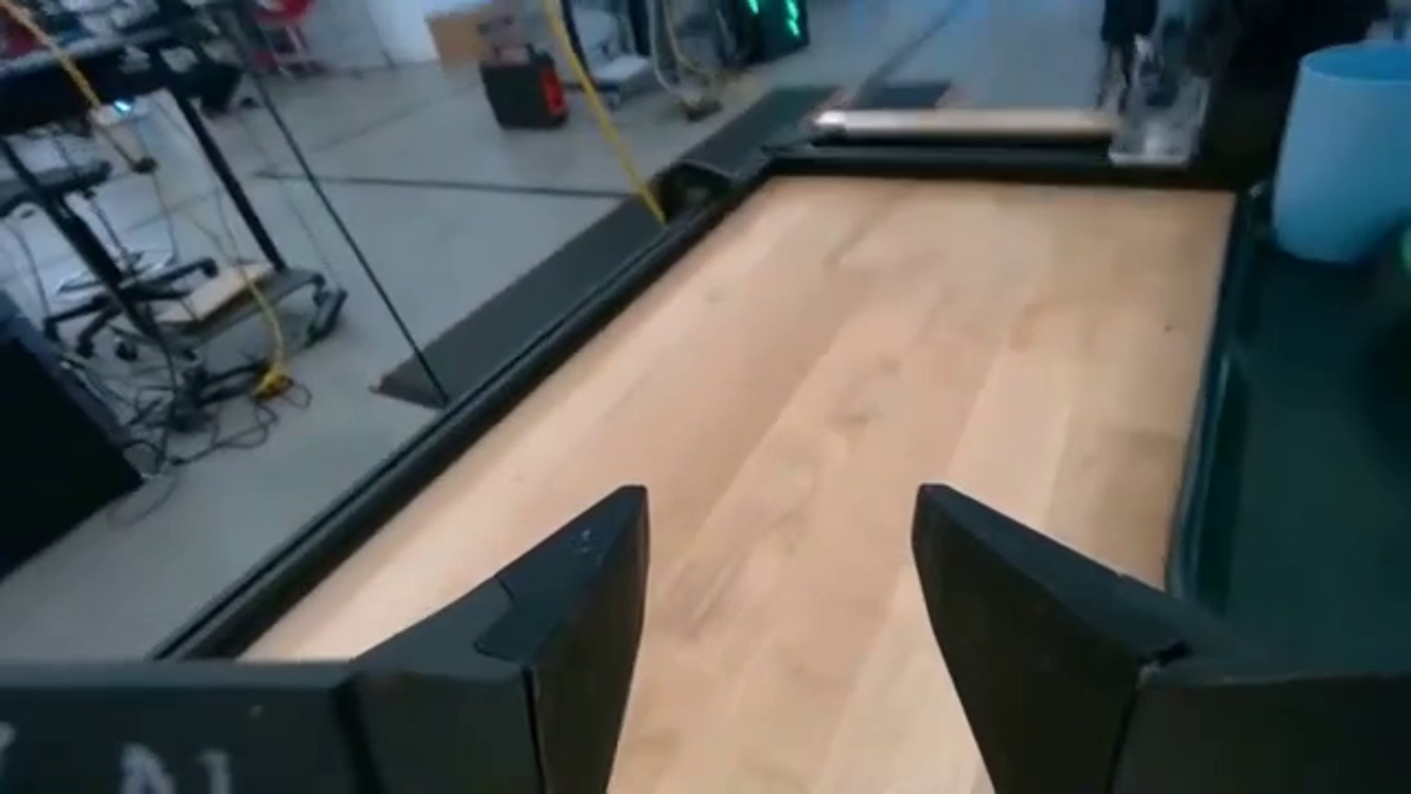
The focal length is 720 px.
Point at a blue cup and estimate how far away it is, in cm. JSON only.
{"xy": [1345, 157], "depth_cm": 38.0}
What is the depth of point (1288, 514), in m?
0.29
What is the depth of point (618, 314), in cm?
51.4
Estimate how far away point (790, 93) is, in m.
3.89
